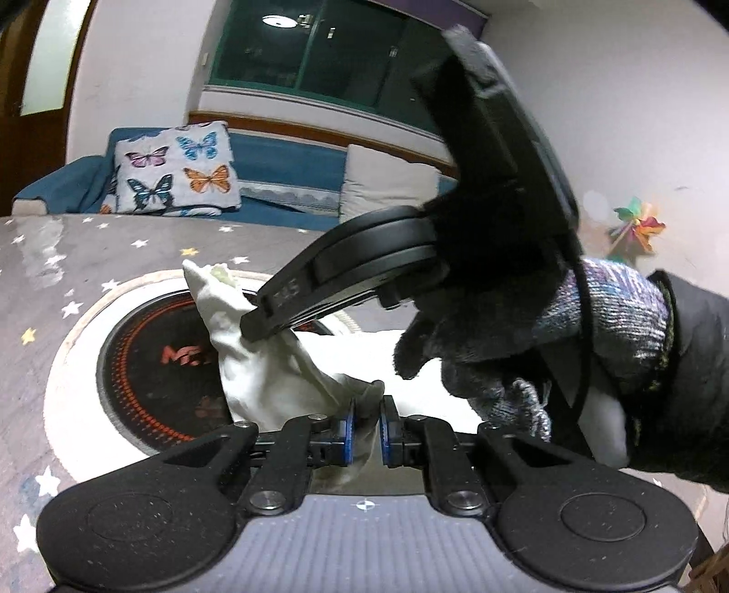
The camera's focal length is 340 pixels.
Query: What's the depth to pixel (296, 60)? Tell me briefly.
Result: From the lens, pixel (296, 60) is about 1.967 meters away.
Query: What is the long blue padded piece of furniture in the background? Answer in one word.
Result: Sofa
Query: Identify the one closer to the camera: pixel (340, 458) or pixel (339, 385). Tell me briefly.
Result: From the camera's viewpoint, the closer of pixel (340, 458) and pixel (339, 385) is pixel (340, 458).
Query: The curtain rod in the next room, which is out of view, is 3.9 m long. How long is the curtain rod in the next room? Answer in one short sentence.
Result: The curtain rod in the next room is 3.9 m long.
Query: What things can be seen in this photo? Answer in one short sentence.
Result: There is a blue sofa with cushions, a starry grey surface with a round black mat, white cloth, a pinwheel, a window, a gloved hand and black gripper equipment.
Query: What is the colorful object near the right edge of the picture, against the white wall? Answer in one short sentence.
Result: It is a colorful pinwheel.
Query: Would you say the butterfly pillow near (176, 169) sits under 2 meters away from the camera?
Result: yes
